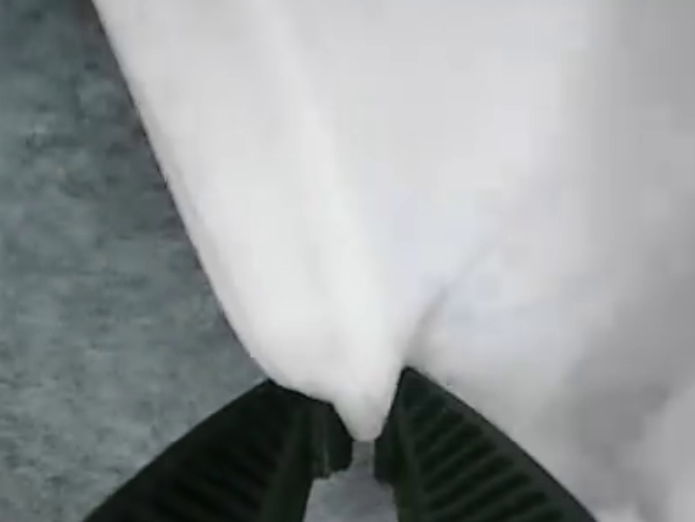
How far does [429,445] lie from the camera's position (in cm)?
10.6

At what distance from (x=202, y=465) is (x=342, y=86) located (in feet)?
0.17

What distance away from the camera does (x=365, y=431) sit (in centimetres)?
12.1

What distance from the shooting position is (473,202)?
101 millimetres

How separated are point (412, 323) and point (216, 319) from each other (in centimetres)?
2.9

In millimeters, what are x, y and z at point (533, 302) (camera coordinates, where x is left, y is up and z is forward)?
(-26, -6, 110)

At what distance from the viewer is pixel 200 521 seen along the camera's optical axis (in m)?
0.09

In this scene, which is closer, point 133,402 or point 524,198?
point 524,198

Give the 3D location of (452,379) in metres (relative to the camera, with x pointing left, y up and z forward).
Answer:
(-0.016, -0.018, 0.118)

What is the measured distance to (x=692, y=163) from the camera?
0.322ft

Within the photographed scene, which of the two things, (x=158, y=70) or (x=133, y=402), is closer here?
(x=158, y=70)

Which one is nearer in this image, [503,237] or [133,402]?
[503,237]

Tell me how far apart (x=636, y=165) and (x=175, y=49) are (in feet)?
0.19

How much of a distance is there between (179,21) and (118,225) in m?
0.03

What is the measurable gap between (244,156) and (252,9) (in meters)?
0.02

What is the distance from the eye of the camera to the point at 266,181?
102 mm

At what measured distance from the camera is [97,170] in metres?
0.11

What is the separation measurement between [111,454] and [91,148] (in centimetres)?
5.6

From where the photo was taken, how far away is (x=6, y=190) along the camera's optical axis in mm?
110

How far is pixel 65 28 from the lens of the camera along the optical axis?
97 millimetres

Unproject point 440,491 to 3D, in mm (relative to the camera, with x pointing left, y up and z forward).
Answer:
(-12, -29, 98)
